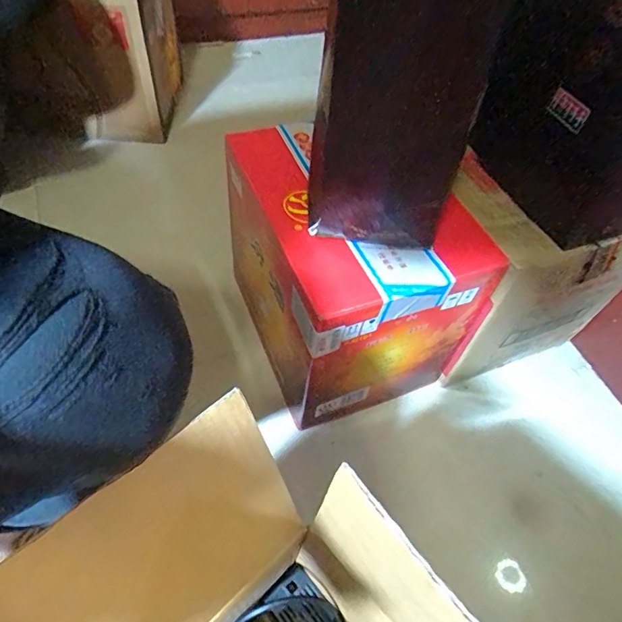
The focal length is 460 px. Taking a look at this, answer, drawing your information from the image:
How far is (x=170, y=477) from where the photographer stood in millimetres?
262

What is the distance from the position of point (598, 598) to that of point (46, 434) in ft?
2.20

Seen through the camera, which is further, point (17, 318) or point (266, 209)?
point (266, 209)

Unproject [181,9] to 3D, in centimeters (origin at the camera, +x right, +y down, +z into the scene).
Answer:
(-31.8, -73.9, 114.0)

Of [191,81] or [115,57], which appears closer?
[115,57]

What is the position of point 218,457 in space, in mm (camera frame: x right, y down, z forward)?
(-55, 86, 275)

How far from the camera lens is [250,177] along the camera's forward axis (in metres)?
0.57

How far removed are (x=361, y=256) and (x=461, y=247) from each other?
133mm

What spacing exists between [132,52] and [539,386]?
0.94m

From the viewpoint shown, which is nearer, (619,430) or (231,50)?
(619,430)

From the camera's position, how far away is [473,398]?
2.449 ft

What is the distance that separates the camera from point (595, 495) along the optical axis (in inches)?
25.94

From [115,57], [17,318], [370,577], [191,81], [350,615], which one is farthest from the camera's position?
[191,81]

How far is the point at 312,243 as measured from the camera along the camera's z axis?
529 millimetres

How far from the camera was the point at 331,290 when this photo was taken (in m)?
0.48

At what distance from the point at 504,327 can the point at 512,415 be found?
189mm

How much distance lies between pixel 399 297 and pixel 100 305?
33.6 centimetres

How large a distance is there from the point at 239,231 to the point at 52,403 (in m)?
0.53

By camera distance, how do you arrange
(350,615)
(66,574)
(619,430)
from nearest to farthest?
(66,574) < (350,615) < (619,430)

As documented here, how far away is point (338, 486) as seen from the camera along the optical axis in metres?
0.26

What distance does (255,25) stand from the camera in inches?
49.01

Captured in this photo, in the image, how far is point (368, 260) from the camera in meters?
0.52

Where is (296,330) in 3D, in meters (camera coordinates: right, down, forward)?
(-0.017, 0.024, 0.555)
